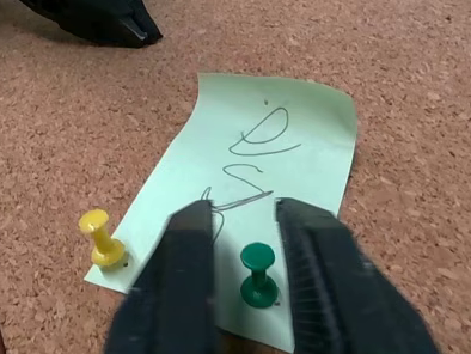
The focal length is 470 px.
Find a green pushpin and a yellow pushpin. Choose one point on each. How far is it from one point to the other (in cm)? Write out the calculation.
Green pushpin: pixel (257, 269), depth ≈ 9.1 cm
Yellow pushpin: pixel (99, 238), depth ≈ 10.1 cm
Gap across the image ≈ 3.3 cm
Depth gap = 10.1 − 9.1 = 1.0 cm
Distance = √(gap across the image² + depth gap²) = √(3.3² + 1.0²) = 3.4 cm
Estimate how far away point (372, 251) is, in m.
0.105
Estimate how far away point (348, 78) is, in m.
0.150
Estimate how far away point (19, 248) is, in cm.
11.7
